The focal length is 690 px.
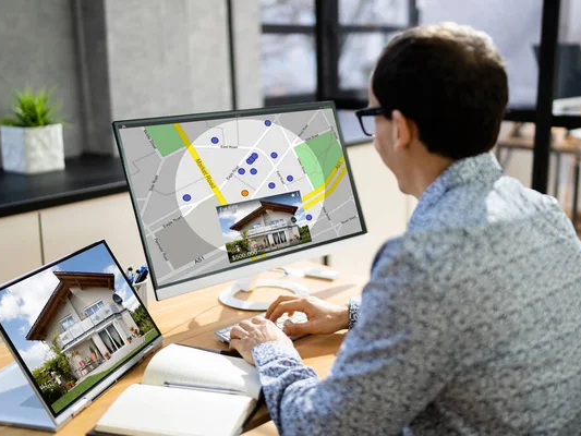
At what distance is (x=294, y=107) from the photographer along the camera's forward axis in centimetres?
169

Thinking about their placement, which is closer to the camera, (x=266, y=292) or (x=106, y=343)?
(x=106, y=343)

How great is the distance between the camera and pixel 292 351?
1.23m

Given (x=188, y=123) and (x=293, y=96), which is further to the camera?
(x=293, y=96)

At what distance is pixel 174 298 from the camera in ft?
5.75

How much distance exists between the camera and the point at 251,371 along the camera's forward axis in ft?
4.12

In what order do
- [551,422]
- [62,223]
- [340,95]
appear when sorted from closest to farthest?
[551,422] < [62,223] < [340,95]

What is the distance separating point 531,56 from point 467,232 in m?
1.83

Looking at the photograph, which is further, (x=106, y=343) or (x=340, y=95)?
(x=340, y=95)

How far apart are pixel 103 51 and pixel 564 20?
1710 mm

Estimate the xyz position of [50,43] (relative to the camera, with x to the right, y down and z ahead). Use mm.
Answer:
(-942, -687, 2682)

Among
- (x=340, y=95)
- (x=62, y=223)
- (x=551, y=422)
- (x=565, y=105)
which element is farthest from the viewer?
(x=340, y=95)

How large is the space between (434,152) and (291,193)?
2.16ft

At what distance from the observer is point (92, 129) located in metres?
2.81

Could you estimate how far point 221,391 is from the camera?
1.21 meters

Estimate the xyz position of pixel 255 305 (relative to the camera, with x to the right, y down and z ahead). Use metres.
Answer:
(-0.08, 0.21, 1.66)

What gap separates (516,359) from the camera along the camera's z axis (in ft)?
3.01

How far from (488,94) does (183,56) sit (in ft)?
6.87

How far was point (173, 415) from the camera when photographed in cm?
111

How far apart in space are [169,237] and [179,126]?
248 mm

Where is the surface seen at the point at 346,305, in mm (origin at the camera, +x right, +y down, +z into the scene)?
(124, 196, 1536)

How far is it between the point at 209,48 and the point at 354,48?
0.70 meters

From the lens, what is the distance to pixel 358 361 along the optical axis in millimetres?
925
